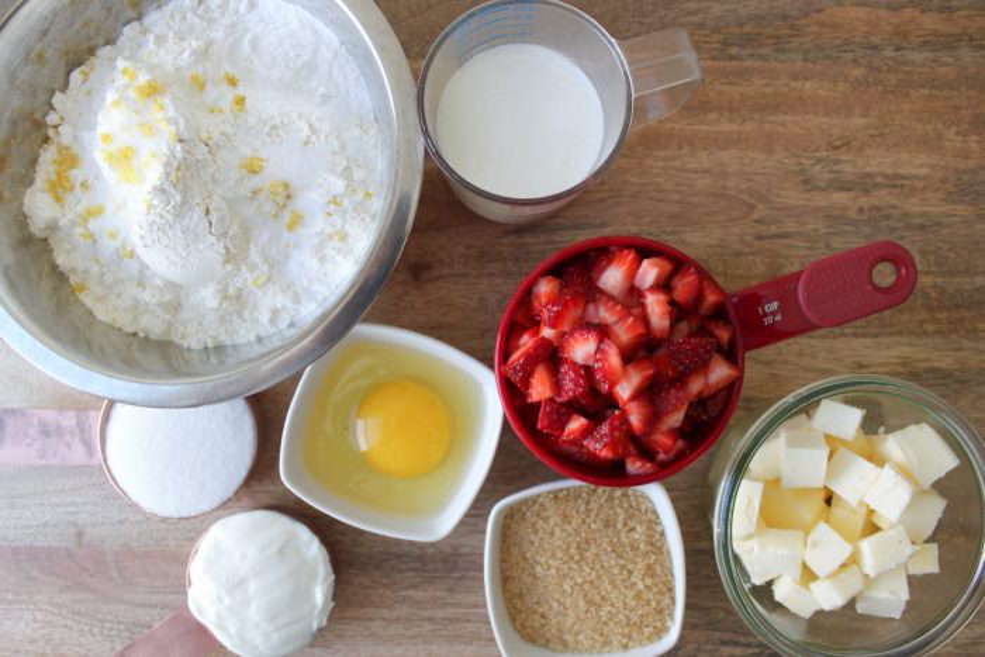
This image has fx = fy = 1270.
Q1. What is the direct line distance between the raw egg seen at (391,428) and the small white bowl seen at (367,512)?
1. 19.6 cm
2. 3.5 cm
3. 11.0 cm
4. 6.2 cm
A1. 2

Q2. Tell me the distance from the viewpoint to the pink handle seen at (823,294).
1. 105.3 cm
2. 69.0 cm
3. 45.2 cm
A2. 3

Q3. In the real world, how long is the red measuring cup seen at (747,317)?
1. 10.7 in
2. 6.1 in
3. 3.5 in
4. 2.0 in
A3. 2

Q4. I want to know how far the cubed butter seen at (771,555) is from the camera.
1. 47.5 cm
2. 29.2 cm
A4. 1

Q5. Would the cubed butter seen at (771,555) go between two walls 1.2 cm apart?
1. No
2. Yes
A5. 1

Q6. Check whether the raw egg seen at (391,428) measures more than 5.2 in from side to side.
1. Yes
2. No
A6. 2

